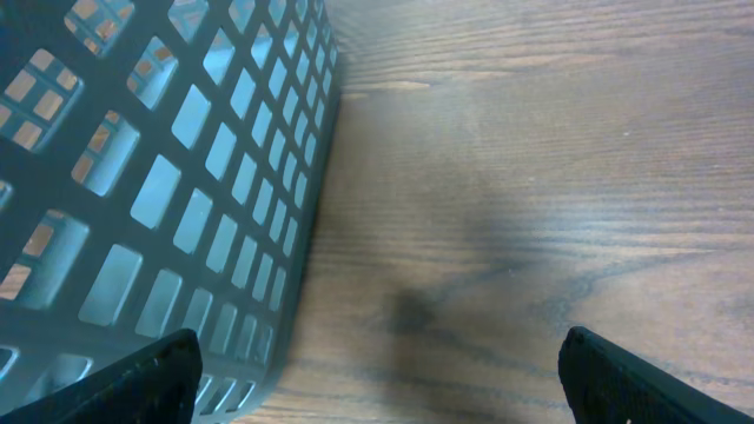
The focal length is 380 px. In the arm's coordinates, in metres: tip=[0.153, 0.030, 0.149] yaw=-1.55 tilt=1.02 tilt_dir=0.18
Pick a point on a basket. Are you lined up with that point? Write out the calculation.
Basket: at (169, 99)
Spot straight below the gripper: (441, 402)
Error right in the picture ≈ -0.072 m
Error up in the picture ≈ 0.085 m
Picture right, in the arm's axes = (cos(yaw), sin(yaw)) = (cos(-1.55), sin(-1.55)) = (0.021, -1.000)
Picture up, in the arm's axes = (-sin(yaw), cos(yaw)) = (1.000, 0.021)
Move = error right × picture right + error up × picture up = -0.072 × (0.021, -1.000) + 0.085 × (1.000, 0.021) = (0.083, 0.074) m
Goal = tip + move = (0.153, 0.030) + (0.083, 0.074) = (0.236, 0.104) m
Length of the move = √(0.083² + 0.074²) = 0.111 m
Lined up (within 0.02 m)? 0.111 ≥ 0.02, so no
